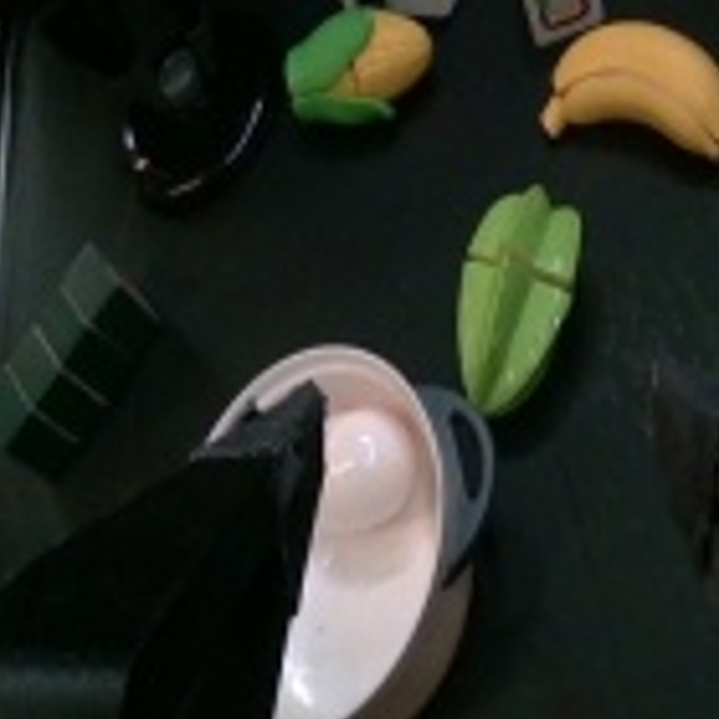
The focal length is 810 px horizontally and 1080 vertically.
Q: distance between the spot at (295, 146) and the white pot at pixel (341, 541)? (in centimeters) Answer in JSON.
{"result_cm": 18.2}
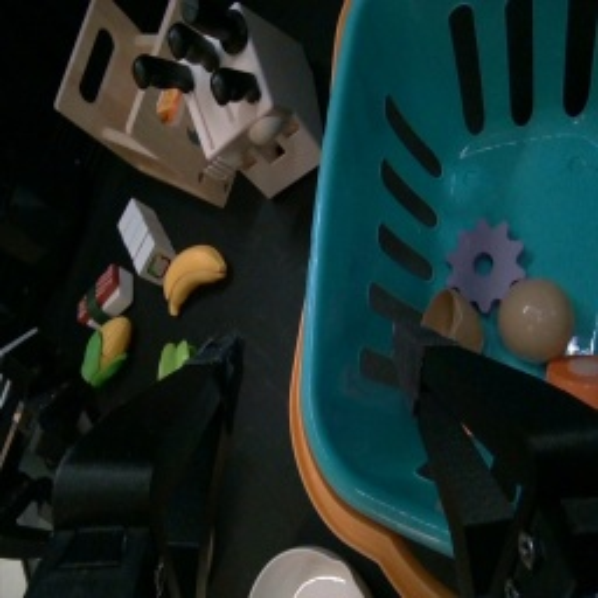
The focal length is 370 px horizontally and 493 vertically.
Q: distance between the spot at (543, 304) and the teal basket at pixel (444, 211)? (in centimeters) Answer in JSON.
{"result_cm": 8.8}
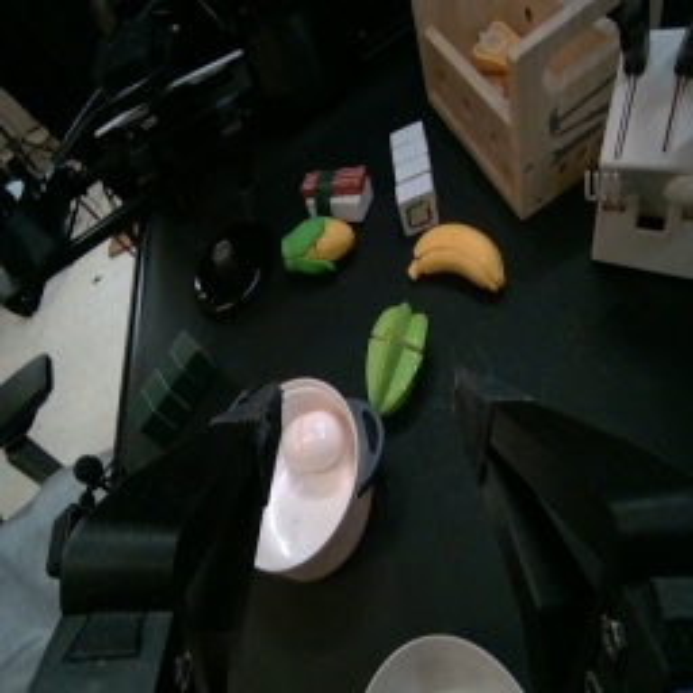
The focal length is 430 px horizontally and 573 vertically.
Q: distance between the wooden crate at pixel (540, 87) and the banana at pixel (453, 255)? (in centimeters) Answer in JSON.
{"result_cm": 11.4}
